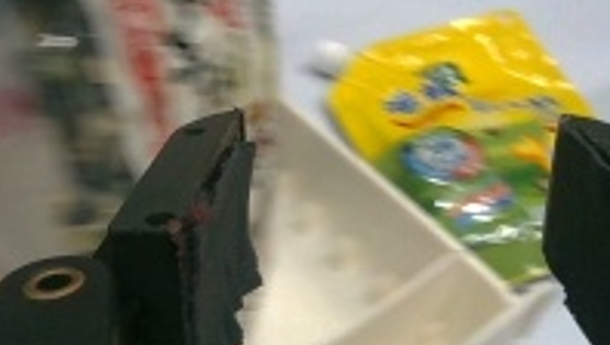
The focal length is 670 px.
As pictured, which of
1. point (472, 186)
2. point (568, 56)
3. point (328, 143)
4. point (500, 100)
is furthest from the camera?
point (568, 56)

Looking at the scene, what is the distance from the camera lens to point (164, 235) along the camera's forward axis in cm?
7.3

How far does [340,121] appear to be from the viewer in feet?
1.210

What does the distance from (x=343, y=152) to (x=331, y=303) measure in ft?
0.203

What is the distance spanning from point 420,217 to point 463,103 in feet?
0.447

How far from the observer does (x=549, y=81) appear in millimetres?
399

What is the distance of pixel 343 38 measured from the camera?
45.0 cm

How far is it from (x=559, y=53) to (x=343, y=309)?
11.07 inches

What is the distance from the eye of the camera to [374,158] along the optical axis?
13.48 inches

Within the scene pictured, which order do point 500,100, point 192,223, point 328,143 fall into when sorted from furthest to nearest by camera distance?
point 500,100 → point 328,143 → point 192,223

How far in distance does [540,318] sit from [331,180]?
106 millimetres

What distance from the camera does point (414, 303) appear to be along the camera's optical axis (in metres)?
0.238

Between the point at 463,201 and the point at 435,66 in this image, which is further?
the point at 435,66

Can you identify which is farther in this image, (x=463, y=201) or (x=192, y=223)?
(x=463, y=201)

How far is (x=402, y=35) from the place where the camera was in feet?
1.412

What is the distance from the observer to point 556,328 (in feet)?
0.914

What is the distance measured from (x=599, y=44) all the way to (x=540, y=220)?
0.235 m

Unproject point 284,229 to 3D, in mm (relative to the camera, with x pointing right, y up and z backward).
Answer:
(-9, -26, -306)

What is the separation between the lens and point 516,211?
0.989ft

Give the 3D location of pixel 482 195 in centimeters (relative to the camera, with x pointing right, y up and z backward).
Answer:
(8.2, -1.1, -30.7)

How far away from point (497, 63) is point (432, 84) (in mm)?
55

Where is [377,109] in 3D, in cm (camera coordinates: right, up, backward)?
(4.1, 3.5, -36.8)

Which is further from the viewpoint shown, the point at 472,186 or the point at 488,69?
the point at 488,69
